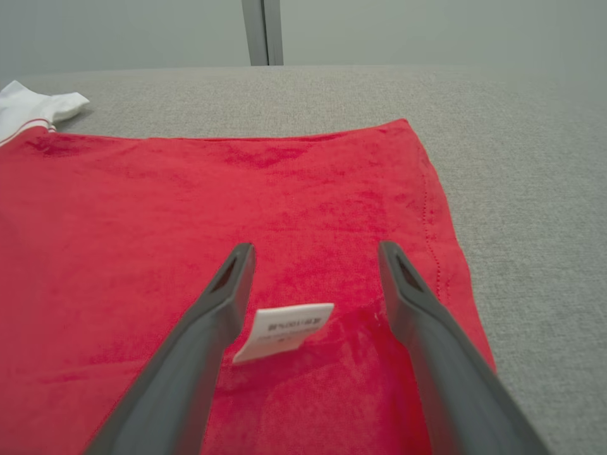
The distance from the camera to point x=314, y=405 is 11.5 cm.
The distance from the camera to point x=286, y=332 is 10.2 cm.
The distance from the camera to the small white care label @ x=285, y=328 is 10.0 cm.
The distance from the camera to point x=441, y=250 is 15.8 cm.
The distance from the camera to point x=406, y=148 is 19.1 cm.
The distance from the camera to point x=449, y=238 is 16.6 cm.
